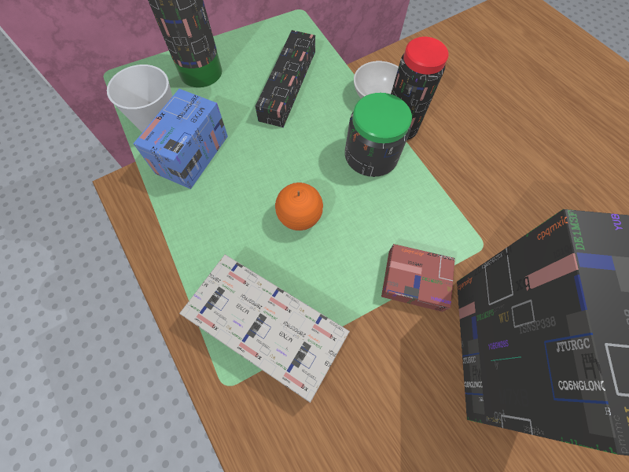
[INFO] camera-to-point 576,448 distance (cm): 39
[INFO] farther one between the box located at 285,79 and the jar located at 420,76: box
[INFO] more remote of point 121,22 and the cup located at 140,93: point 121,22
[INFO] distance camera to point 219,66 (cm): 60
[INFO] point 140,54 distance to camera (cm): 72
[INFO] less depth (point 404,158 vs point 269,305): point 269,305
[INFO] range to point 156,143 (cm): 46
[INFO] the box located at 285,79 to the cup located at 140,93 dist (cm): 23
